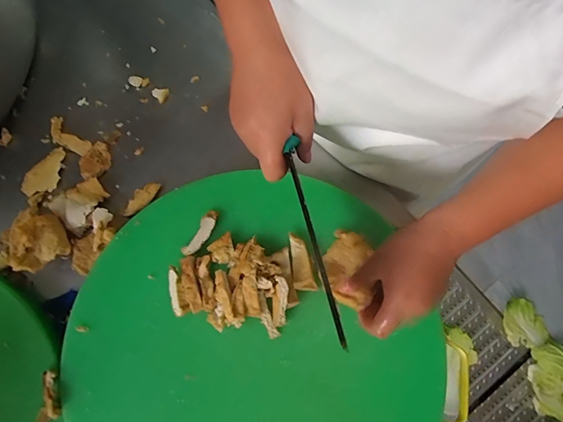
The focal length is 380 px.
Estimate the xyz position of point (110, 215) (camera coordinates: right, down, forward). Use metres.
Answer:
(-0.216, 0.006, 0.478)

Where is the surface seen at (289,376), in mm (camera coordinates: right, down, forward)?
(9, 181, 411)

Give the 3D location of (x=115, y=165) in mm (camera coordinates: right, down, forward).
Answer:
(-227, -62, 516)

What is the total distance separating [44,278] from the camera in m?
0.485

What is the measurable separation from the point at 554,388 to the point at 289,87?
1.356 m

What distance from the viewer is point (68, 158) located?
1.701 ft

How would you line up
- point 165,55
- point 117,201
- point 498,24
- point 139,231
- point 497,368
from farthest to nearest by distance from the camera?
point 497,368, point 165,55, point 117,201, point 139,231, point 498,24

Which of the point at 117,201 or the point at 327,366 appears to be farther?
the point at 117,201

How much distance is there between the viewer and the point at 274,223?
17.42 inches

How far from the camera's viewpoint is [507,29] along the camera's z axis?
6.51 inches

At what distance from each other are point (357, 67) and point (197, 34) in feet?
1.315

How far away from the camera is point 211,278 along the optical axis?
41.9cm

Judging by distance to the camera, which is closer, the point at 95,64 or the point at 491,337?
the point at 95,64

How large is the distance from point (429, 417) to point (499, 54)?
364 mm

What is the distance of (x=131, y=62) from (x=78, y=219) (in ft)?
0.788

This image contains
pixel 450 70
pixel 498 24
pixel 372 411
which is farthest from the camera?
pixel 372 411

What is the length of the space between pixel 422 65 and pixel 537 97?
0.060 meters

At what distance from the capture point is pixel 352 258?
0.423m

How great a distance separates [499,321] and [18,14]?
144.3 centimetres

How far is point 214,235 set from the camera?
1.425 ft

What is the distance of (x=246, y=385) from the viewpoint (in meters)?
0.413

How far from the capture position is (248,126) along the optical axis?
32.0 cm

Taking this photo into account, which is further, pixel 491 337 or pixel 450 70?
pixel 491 337
